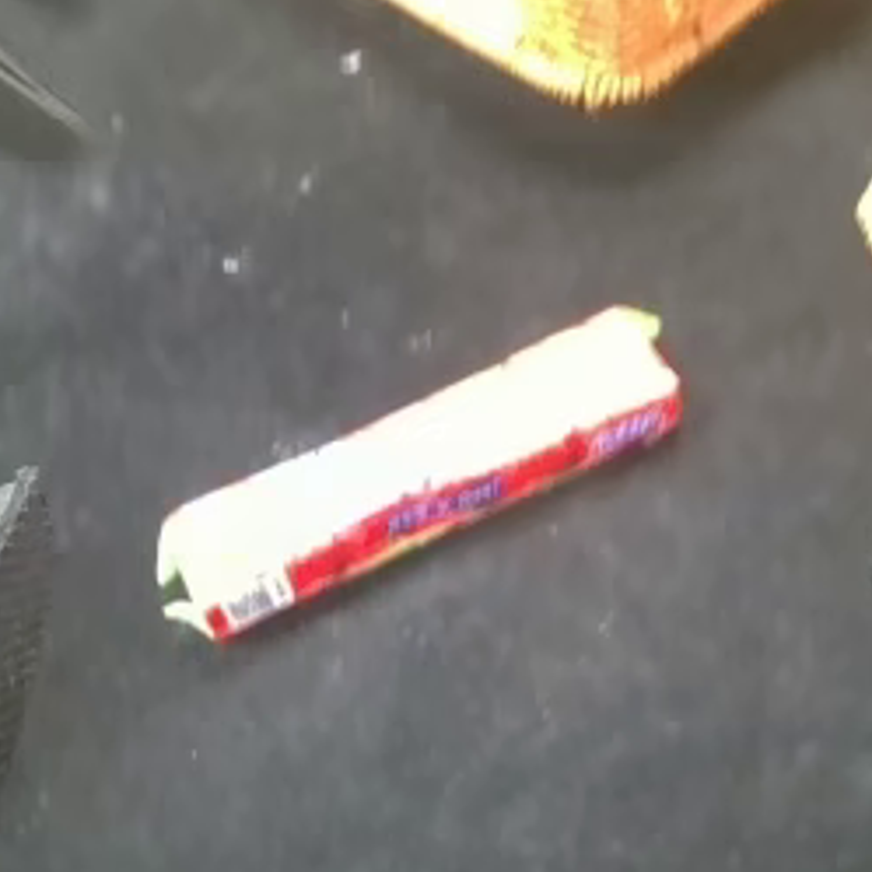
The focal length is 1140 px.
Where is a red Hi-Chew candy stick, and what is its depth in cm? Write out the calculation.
Pixel: (572, 404)
Edge pixels: (389, 419), (441, 533)
Apparent size = sqrt((441 - 389)^2 + (533 - 419)^2) = 125 px
Actual size: about 3.1 cm
Depth = focal length * actual size / apparent size = 1140 * 3.1 / 125 = 28.3 cm
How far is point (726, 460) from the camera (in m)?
0.277
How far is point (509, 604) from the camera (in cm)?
26.7
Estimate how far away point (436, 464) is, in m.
0.269
